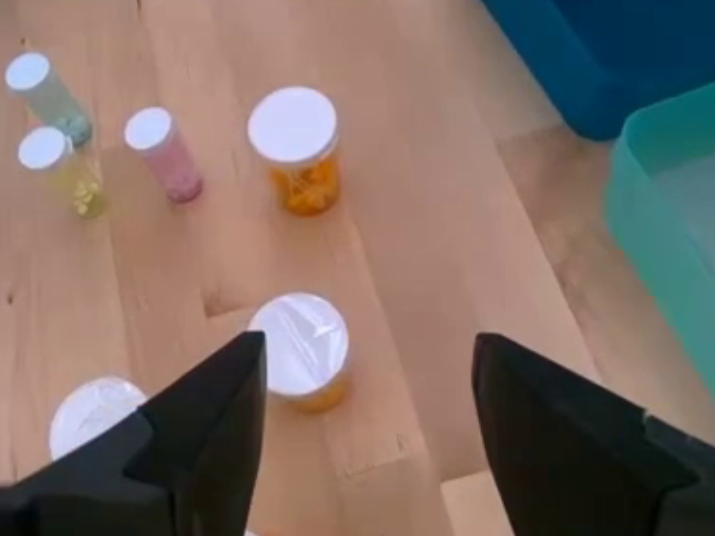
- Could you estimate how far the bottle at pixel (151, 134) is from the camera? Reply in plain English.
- Approximately 32.1 cm.
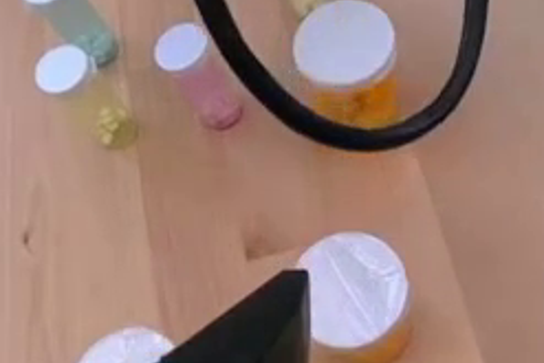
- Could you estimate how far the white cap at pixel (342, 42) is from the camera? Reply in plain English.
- Approximately 31.8 cm.
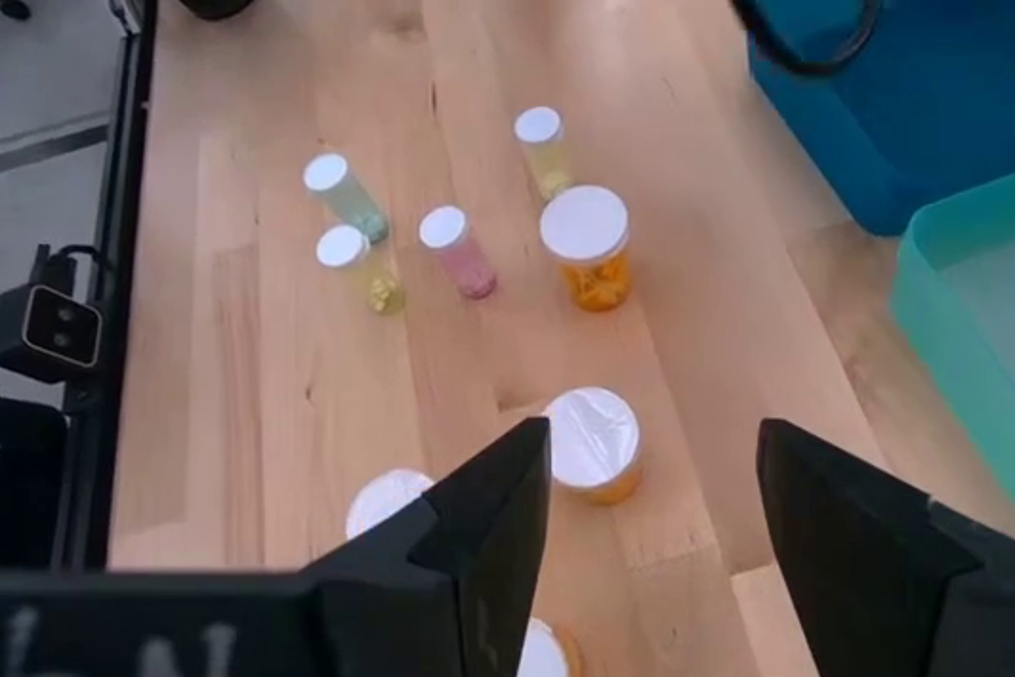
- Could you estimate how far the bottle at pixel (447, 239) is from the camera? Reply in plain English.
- Approximately 32.8 cm.
